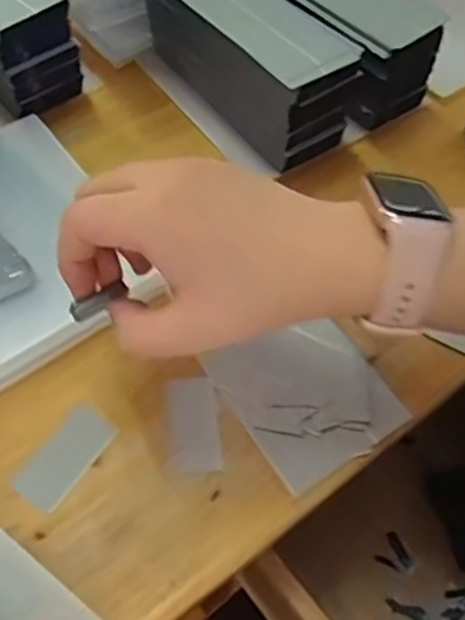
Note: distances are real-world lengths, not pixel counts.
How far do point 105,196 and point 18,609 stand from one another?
180mm

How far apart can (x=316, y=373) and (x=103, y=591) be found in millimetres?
149

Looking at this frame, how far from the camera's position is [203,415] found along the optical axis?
353 mm

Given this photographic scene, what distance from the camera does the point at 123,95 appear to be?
491 mm

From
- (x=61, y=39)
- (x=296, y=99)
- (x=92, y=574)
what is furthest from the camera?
(x=61, y=39)

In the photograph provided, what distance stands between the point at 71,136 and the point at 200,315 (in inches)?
9.67

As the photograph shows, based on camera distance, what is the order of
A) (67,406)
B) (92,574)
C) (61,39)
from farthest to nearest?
(61,39) > (67,406) > (92,574)

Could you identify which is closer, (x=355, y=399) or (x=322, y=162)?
(x=355, y=399)

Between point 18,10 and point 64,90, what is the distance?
7.4cm

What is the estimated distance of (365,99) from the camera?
457 mm

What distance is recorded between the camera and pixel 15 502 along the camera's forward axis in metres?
0.324

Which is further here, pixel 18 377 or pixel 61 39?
pixel 61 39

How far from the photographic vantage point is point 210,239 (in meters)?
0.265

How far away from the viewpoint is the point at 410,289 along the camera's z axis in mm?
270

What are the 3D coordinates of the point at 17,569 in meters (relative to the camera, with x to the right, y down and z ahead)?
(-0.096, 0.115, 0.306)

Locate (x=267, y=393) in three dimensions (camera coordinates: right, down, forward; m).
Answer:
(0.018, 0.044, 0.360)

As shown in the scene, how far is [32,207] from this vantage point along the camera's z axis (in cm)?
39.1

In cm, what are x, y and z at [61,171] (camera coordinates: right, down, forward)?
(-10.6, -8.6, 41.2)

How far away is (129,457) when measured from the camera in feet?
1.111

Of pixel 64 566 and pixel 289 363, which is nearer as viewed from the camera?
pixel 64 566

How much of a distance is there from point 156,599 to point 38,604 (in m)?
0.051

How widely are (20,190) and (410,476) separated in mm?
342

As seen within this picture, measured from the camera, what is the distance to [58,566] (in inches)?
12.17
